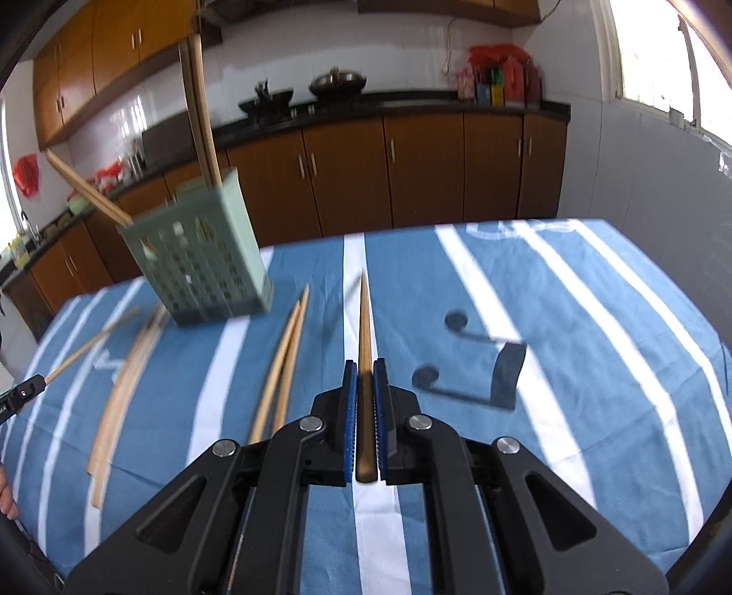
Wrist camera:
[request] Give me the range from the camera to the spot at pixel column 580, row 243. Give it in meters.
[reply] 0.344 meters
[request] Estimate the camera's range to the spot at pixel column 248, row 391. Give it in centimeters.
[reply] 21.7 centimeters
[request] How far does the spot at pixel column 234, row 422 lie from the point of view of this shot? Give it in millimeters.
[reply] 194 millimeters
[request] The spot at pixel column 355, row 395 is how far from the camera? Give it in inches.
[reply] 4.0 inches
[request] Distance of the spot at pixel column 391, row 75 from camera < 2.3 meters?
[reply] yes
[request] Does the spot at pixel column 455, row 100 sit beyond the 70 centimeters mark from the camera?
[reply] yes
